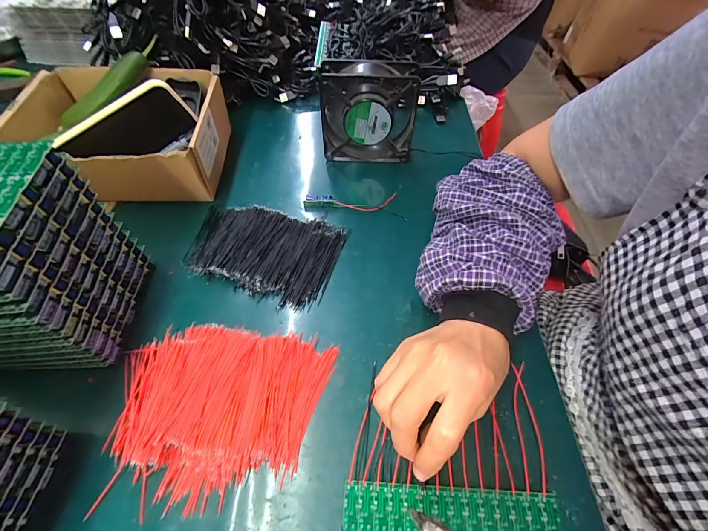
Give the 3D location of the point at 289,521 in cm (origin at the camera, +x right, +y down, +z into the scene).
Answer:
(-4.8, 18.8, 23.9)

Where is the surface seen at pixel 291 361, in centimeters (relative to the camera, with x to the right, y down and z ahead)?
(-5.7, 8.8, 29.8)

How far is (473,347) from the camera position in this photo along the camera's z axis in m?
0.23

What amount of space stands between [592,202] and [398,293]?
19.7 cm

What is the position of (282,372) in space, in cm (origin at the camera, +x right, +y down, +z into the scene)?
(-6.4, 9.6, 29.0)

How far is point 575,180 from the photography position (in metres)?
0.30

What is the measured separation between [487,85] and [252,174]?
0.81 m

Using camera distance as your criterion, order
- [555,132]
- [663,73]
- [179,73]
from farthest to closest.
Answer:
[179,73] > [555,132] > [663,73]

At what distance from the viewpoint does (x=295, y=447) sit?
0.27m

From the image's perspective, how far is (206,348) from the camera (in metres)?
0.30

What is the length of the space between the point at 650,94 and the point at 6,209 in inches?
17.41

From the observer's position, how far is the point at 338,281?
358 mm

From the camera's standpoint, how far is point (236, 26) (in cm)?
47.6

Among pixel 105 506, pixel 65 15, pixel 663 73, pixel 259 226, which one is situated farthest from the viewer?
pixel 65 15

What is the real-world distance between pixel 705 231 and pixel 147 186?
0.51m

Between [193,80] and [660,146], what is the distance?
1.676 ft

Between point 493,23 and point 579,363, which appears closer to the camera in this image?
point 579,363

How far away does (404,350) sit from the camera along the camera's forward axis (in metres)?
0.25

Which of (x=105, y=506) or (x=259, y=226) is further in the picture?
(x=259, y=226)

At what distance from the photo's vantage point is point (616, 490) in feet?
0.88

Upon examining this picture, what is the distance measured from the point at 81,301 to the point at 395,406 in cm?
26.4

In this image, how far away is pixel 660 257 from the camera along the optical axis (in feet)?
0.71

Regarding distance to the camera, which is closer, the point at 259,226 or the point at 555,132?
the point at 555,132
